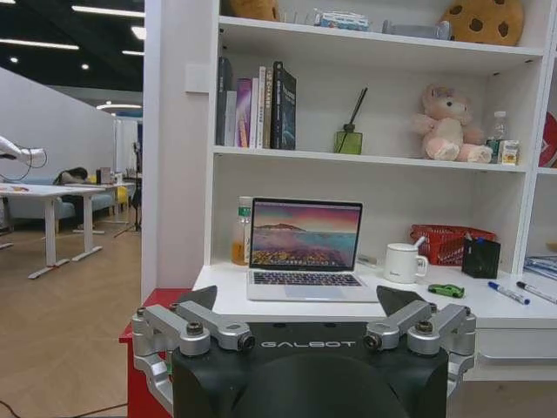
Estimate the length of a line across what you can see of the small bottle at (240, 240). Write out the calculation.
Physical size ≈ 19.4 cm
Edge pixels: (240, 265), (242, 197)
Size in pixels = sqrt((242 - 240)^2 + (265 - 197)^2) = 68 px
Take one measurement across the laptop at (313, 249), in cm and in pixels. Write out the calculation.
Physical size ≈ 28.3 cm
Edge pixels: (251, 248), (356, 251)
Size in pixels = sqrt((356 - 251)^2 + (251 - 248)^2) = 105 px
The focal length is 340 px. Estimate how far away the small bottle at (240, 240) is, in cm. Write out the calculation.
Depth = focal length * physical size / size in pixels = 340 * 19.4 / 68 = 97.0 cm
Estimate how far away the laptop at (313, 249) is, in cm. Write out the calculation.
Depth = focal length * physical size / size in pixels = 340 * 28.3 / 105 = 91.6 cm
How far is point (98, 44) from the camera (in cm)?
325.8
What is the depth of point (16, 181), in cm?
417.2
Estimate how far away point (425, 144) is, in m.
1.112
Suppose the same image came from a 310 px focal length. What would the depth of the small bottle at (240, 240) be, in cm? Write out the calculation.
Depth = focal length * physical size / size in pixels = 310 * 19.4 / 68 = 88.4 cm
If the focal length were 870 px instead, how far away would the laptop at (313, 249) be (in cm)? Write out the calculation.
Depth = focal length * physical size / size in pixels = 870 * 28.3 / 105 = 234.5 cm
